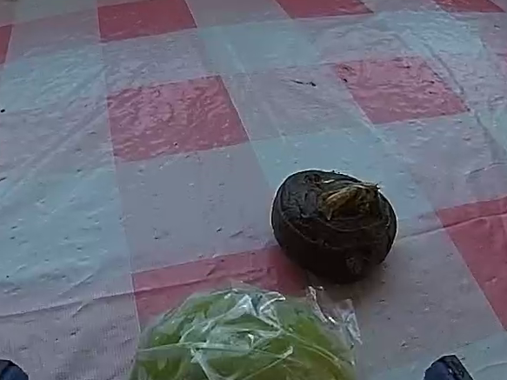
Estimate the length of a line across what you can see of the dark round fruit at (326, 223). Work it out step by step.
Real span ≈ 4.2 cm
Edges: (272, 204), (392, 247)
Span in pixels = √((392 − 272)² + (247 − 204)²) = 127 px
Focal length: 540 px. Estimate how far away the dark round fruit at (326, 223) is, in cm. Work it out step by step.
Distance from the camera = focal length × real span / span in pixels = 540 × 4.2 / 127 = 17.9 cm
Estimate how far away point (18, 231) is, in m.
0.192
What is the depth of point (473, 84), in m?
0.262
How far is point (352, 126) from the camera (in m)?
0.233
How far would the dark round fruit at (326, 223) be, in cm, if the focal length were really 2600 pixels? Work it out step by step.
Distance from the camera = focal length × real span / span in pixels = 2600 × 4.2 / 127 = 86.0 cm
